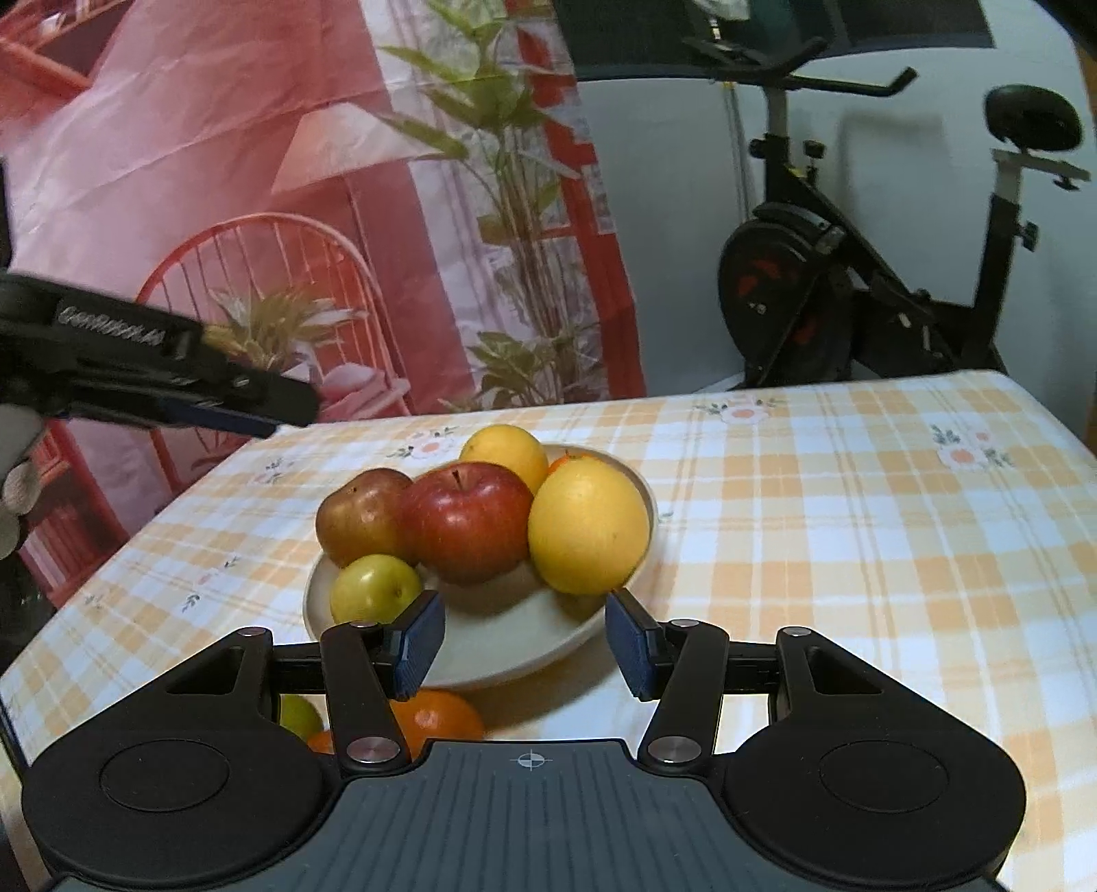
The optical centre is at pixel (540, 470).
Estimate the offset from the camera to the large yellow citrus in cm, expressed along x right, y down, z forward.

[2.8, 2.1, 21.3]

